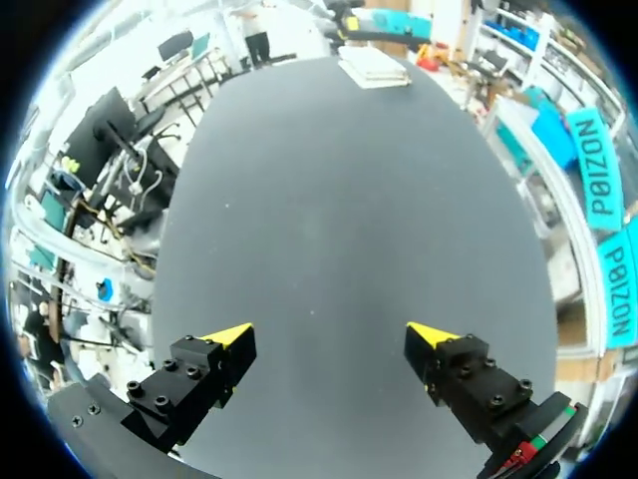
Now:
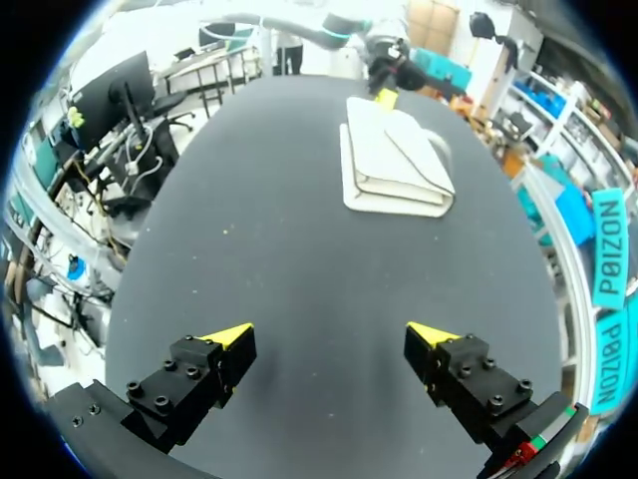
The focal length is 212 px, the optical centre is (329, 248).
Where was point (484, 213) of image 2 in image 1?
[436, 145]
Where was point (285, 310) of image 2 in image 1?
[275, 242]
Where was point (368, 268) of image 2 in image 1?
[329, 203]
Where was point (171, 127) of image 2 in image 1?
[160, 141]
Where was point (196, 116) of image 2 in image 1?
[181, 124]
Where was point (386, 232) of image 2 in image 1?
[341, 176]
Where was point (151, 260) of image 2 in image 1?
[180, 240]
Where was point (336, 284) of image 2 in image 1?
[307, 218]
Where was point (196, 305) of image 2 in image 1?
[218, 256]
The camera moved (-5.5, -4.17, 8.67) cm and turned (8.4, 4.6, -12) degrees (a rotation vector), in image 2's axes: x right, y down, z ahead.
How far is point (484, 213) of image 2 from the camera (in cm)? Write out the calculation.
Match in image 1: (436, 145)
Lens distortion: too large to triangulate
Depth by eye ≈ 28.1 cm
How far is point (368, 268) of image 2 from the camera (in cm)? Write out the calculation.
Match in image 1: (329, 203)
Lens distortion: small
With the camera's turn undone = (329, 203) rotated by (-8.4, -4.6, 12) degrees = (318, 234)
Parallax in x = 318 - 368 = -50 px
Pixels from centre = 318 - 329 = -11 px
Depth = (focal length · move right - pixels from centre · move ahead) / parallax = (212 · (-5.5) - (-11) · 8.67) / (-50) = (-1166 - (-95.37)) / (-50) = -1070.63 / (-50) = 21.4 cm
